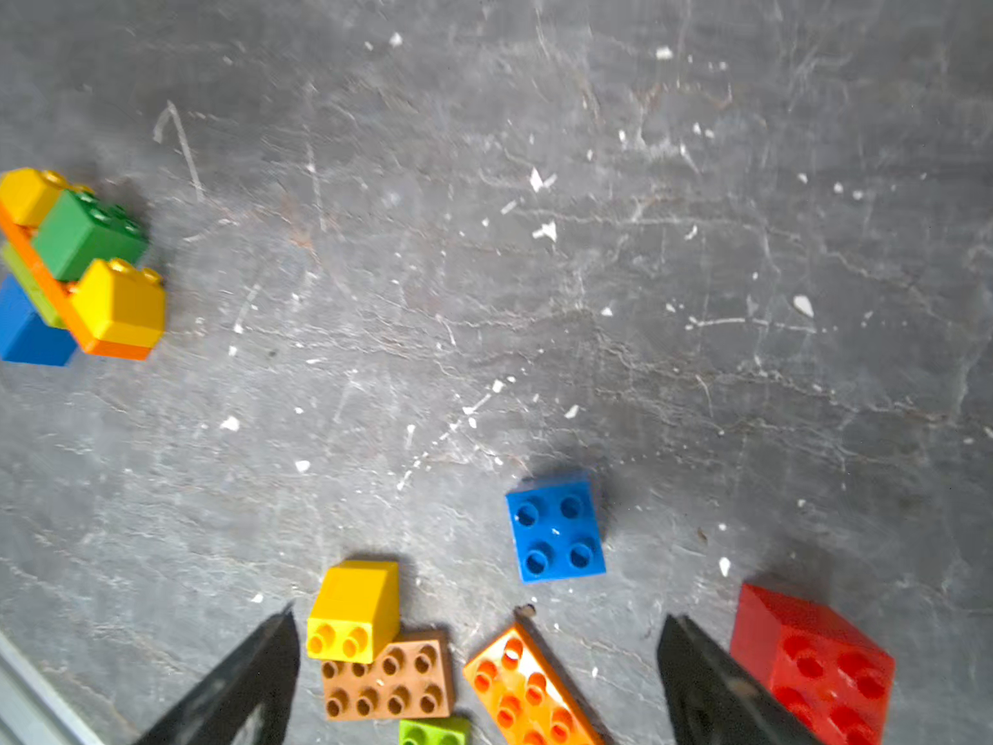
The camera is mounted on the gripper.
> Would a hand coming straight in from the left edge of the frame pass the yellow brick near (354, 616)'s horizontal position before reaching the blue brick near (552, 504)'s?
yes
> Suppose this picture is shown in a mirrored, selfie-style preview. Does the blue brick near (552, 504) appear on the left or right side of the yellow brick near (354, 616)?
left
